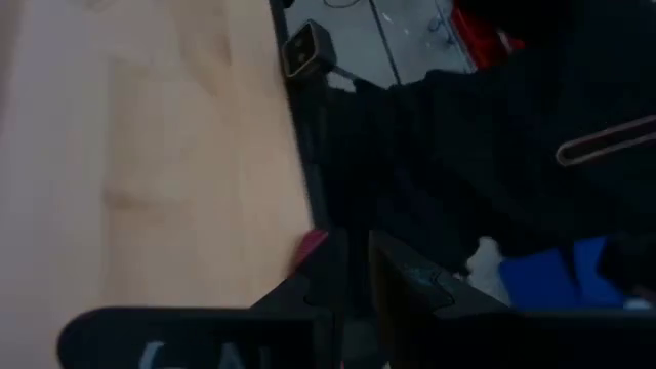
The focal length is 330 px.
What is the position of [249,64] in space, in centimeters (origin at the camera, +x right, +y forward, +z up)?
(-7.9, 32.1, 12.0)

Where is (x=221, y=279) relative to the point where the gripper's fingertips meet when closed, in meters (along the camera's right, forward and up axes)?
(-0.083, 0.113, -0.042)

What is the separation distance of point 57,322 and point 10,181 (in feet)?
0.248

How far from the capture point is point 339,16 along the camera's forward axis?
2.594 m

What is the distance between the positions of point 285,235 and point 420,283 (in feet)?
0.698

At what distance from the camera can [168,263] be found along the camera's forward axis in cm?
20.3

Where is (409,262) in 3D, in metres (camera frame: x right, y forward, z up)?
(0.019, 0.078, -0.018)

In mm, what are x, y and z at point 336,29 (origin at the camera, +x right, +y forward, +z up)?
(45, 2479, 1191)

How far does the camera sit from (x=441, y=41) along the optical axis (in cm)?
409.9

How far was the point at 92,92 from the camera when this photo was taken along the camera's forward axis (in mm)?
212

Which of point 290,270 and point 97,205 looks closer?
point 97,205

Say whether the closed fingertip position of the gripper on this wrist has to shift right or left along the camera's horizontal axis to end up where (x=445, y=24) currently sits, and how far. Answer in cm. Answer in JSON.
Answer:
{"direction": "right", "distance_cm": 141.6}

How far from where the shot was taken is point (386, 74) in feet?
9.092

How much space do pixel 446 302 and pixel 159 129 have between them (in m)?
0.233

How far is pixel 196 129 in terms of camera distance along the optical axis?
0.254 meters

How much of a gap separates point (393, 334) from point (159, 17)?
0.303 m

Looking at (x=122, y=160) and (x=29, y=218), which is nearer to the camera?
(x=29, y=218)

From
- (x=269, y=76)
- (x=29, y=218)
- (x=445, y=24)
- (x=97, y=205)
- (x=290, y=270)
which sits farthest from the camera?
(x=445, y=24)

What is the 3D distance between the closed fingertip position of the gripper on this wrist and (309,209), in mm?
193

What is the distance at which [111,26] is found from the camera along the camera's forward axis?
23.9cm

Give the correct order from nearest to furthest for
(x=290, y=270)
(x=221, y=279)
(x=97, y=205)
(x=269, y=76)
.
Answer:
1. (x=97, y=205)
2. (x=221, y=279)
3. (x=290, y=270)
4. (x=269, y=76)

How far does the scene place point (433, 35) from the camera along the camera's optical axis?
4.113m

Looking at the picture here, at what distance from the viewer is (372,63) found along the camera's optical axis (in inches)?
105.24

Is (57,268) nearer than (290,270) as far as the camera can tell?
Yes

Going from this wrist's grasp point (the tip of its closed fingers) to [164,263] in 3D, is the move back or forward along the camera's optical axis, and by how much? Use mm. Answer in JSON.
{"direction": "forward", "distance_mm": 92}

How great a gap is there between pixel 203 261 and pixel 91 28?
0.592ft

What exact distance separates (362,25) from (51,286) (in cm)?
305.4
